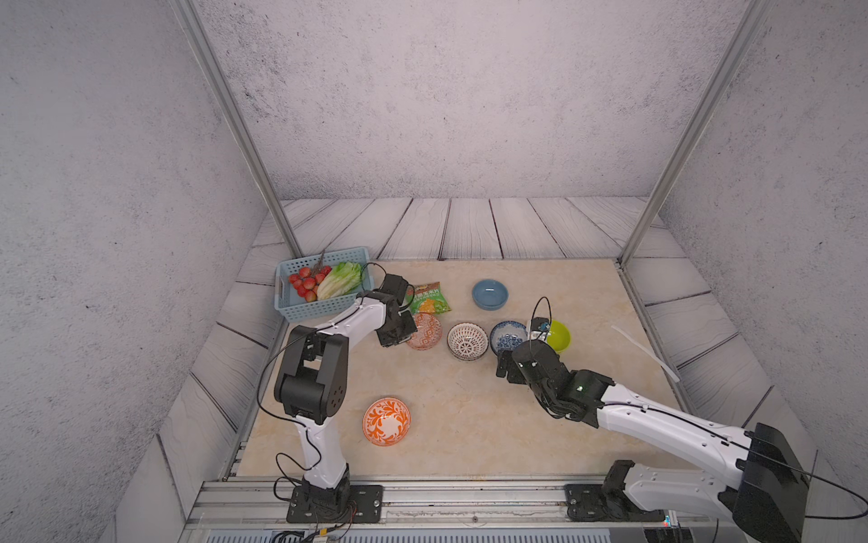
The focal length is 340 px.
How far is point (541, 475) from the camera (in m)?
0.801
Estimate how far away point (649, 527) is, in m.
0.727
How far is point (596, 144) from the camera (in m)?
0.951
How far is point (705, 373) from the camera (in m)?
0.899
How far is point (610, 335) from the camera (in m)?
1.037
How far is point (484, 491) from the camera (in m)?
0.768
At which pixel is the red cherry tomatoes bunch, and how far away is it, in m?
(305, 283), 1.122 m
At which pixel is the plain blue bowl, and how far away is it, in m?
(489, 294), 1.113 m
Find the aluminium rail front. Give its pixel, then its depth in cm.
(403, 503), 76.0 cm
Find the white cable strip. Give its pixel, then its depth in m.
(664, 368), 0.966 m
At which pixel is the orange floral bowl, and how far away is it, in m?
(386, 421), 0.854 m
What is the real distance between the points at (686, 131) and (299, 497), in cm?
131.3
